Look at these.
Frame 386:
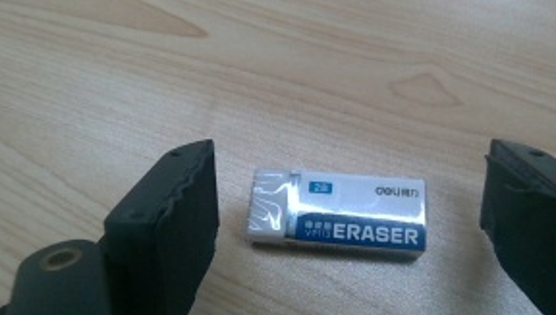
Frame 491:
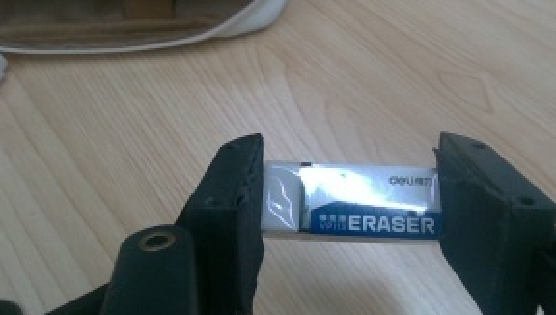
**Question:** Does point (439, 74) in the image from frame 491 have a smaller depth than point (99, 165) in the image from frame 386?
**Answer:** No

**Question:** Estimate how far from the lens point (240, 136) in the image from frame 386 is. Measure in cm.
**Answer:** About 12.5 cm

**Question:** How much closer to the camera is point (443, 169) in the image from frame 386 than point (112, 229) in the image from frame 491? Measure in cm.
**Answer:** 6.6 cm

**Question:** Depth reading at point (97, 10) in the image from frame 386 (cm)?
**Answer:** About 15.0 cm

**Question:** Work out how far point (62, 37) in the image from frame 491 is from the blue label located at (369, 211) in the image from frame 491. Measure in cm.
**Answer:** About 20.7 cm

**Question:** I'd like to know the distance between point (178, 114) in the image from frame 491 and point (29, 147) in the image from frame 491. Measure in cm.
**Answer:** About 7.0 cm

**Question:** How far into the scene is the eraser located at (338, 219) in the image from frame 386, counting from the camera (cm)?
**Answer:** About 10.0 cm

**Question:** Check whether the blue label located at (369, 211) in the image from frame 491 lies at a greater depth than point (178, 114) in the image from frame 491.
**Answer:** No

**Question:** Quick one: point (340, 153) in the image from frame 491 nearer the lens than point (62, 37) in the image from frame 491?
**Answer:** Yes

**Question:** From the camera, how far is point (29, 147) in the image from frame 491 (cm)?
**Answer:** About 20.4 cm

